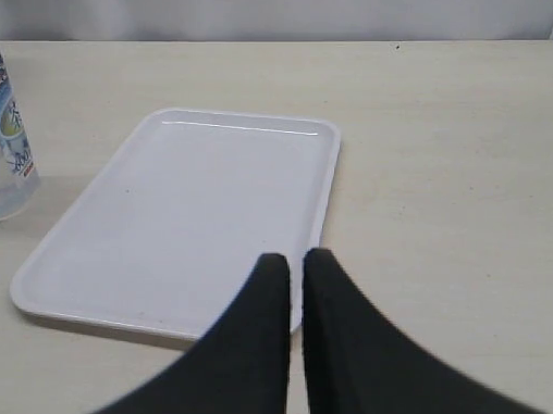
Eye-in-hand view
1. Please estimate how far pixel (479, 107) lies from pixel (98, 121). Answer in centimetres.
39.2 centimeters
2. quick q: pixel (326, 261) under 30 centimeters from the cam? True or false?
true
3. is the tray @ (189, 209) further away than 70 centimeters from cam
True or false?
false
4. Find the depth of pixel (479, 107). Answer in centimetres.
55.1 centimeters or so.
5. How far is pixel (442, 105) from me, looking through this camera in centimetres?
Approximately 55.5 centimeters.
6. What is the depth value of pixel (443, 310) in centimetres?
Roughly 34.9 centimeters.
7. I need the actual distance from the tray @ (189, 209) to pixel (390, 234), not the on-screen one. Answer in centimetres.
Around 15.8 centimeters, point to point.
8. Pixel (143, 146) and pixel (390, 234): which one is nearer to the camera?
Should be pixel (390, 234).
